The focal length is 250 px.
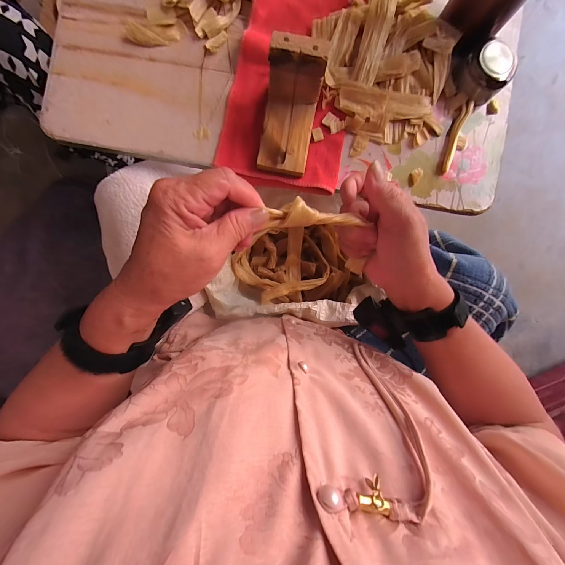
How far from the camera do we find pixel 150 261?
0.533 feet

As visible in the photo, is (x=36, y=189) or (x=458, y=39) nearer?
(x=458, y=39)

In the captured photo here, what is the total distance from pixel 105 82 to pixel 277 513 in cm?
47.3

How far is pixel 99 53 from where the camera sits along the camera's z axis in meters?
0.320

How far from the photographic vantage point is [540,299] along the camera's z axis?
0.822 metres

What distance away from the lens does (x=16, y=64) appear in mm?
378

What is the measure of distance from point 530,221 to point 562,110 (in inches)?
14.83

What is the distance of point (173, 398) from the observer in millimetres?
173

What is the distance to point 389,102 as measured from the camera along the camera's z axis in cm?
31.7

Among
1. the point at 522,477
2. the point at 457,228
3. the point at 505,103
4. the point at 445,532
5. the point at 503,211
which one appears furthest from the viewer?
the point at 503,211

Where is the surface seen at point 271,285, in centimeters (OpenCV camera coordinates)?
(-1.9, 0.5, 43.4)

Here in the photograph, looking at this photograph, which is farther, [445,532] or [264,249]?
[264,249]

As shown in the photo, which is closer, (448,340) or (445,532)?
(445,532)

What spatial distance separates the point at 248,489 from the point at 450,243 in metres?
0.467

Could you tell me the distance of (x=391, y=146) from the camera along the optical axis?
335 millimetres

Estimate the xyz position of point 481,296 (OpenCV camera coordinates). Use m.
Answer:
(0.270, 0.019, 0.341)

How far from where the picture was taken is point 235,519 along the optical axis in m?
0.120

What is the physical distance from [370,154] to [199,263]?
286 millimetres

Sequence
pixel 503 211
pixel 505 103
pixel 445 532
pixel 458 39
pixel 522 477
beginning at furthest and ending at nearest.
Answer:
pixel 503 211
pixel 505 103
pixel 458 39
pixel 522 477
pixel 445 532

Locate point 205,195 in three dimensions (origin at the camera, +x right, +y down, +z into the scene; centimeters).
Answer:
(-5.1, -5.7, 16.4)

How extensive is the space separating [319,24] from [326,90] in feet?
0.285

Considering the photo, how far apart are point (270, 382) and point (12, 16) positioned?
2.040 feet

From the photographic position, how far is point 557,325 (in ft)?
2.641
